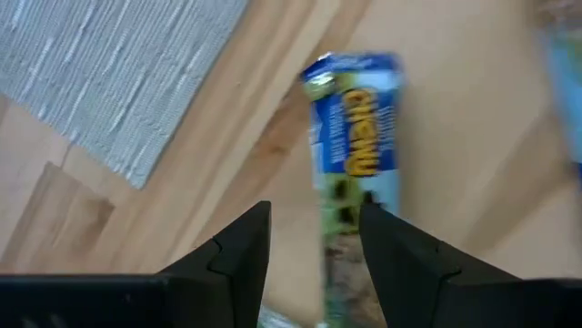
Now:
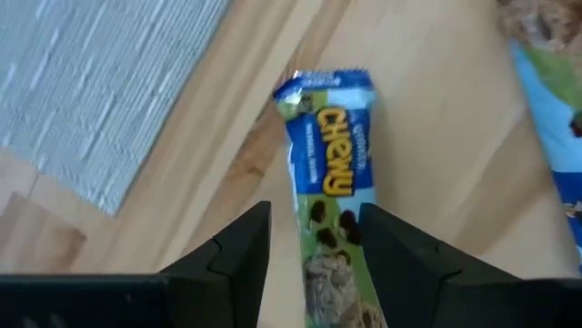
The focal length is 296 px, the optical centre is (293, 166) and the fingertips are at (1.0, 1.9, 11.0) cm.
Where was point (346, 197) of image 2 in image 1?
[368, 177]
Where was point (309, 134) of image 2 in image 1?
[333, 114]
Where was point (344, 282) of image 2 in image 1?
[360, 260]
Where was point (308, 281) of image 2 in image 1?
[326, 257]
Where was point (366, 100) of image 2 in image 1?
[393, 84]
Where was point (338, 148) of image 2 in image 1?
[363, 129]
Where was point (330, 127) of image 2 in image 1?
[355, 108]
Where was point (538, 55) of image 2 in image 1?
[567, 43]
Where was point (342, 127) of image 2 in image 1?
[368, 109]
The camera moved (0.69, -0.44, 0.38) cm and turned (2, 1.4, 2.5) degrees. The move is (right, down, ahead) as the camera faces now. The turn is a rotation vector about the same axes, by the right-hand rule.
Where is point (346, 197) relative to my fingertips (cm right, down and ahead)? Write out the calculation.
Same point in image 1: (368, 177)
Lens distortion: small
With the camera's turn undone = (368, 177) rotated by (-2, -1.4, -2.5) degrees = (361, 184)
Shift in x = 361 - 346 = 15 px
Pixels from centre = 361 - 293 = 68 px
Depth = (focal length · move right - pixels from centre · move ahead) / shift = (296 · 0.69 - 68 · 0.38) / 15 = (204.24 - 25.84) / 15 = 178.4 / 15 = 11.9 cm
Right of the camera = (x - centre x) · depth / focal length = (346 - 293) · 11.9 / 296 = 2.1 cm
Down from the camera = (y - centre y) · depth / focal length = (197 - 166) · 11.9 / 296 = 1.2 cm
From the fingertips = (right, down, depth) - fingertips = (2.1, 1.2, 11.9) - (1.0, 1.9, 11.0) = (1.1, -0.7, 0.9) cm
Would closing now pinch that exact spot? maybe
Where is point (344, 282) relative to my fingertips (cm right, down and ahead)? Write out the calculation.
Same point in image 1: (360, 260)
Lens distortion: small
With the camera's turn undone = (360, 260) rotated by (-2, -1.4, -2.5) degrees = (357, 268)
Shift in y = 268 - 282 = -14 px
Pixels from centre = 268 - 166 = 102 px
Depth = (focal length · move down - pixels from centre · move ahead) / shift = (296 · (-0.44) - 102 · 0.38) / (-14) = (-130.24 - 38.76) / (-14) = -169 / (-14) = 12.1 cm
Right of the camera = (x - centre x) · depth / focal length = (344 - 293) · 12.1 / 296 = 2.1 cm
Down from the camera = (y - centre y) · depth / focal length = (282 - 166) · 12.1 / 296 = 4.7 cm
From the fingertips = (right, down, depth) - fingertips = (2.1, 4.7, 12.1) - (1.0, 1.9, 11.0) = (1.1, 2.8, 1.1) cm
Would closing now pinch that exact spot? no
